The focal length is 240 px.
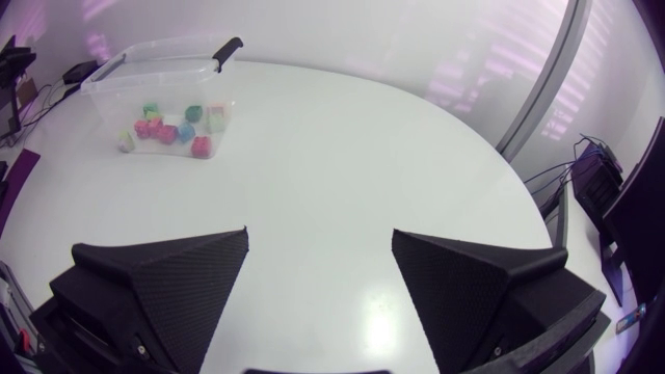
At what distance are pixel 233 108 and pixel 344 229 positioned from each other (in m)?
0.363

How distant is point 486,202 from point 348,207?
0.317m

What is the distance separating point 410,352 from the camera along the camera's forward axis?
22.2 cm

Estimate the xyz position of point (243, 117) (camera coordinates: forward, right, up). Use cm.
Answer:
(47.7, -17.0, 12.2)

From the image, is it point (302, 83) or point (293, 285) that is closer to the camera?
point (293, 285)

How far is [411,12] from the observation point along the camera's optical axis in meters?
0.530

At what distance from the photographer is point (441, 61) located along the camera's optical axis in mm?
624

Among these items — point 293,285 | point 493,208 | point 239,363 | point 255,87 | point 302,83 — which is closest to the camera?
point 239,363

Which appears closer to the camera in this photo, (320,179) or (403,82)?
(320,179)

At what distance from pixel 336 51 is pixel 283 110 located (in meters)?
0.305

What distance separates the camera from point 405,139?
50.8 cm

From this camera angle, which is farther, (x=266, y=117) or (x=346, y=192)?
(x=266, y=117)

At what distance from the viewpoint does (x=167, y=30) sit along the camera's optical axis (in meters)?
0.598

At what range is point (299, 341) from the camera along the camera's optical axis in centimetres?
22.4

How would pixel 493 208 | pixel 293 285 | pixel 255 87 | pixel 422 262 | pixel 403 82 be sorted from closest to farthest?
pixel 422 262 < pixel 293 285 < pixel 493 208 < pixel 255 87 < pixel 403 82

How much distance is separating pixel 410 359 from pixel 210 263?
0.291 metres

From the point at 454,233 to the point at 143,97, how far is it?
21.55 inches

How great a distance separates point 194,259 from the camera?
2.37 inches

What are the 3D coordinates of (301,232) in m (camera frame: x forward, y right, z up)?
(0.323, -0.030, -0.080)

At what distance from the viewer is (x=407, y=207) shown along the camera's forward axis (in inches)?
14.99

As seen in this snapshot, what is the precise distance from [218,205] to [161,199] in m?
0.104

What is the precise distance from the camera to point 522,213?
1.353 ft

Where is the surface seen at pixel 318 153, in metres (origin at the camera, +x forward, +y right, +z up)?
(0.435, -0.008, 0.040)
